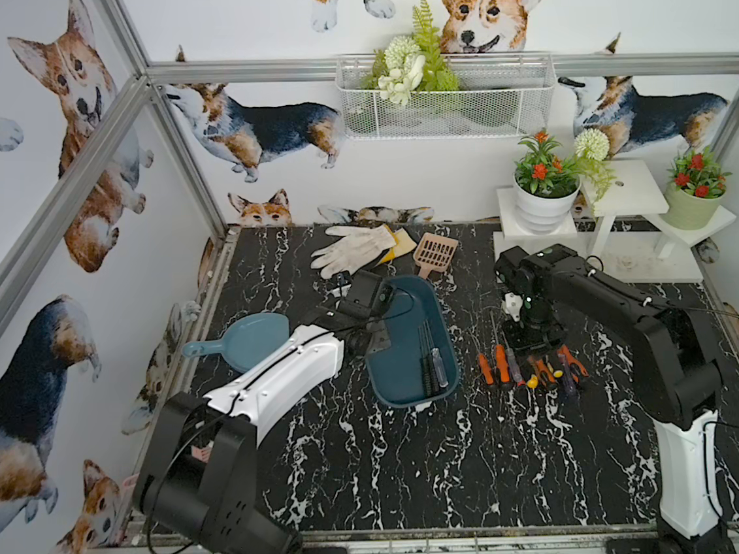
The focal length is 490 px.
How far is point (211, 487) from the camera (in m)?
0.439
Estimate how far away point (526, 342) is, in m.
0.855
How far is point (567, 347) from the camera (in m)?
0.991
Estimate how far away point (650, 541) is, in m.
0.775
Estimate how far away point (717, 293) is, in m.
1.163
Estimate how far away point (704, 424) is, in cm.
58.1
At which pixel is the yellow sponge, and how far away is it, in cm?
(402, 242), 119.2 cm
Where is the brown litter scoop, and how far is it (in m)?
(437, 253), 1.182 m
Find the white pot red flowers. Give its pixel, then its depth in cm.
(546, 185), 88.9 cm
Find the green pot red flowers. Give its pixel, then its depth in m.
(696, 193), 0.939 m
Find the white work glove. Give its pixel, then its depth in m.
(359, 244), 1.176 m
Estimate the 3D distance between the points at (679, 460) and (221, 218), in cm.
112.1
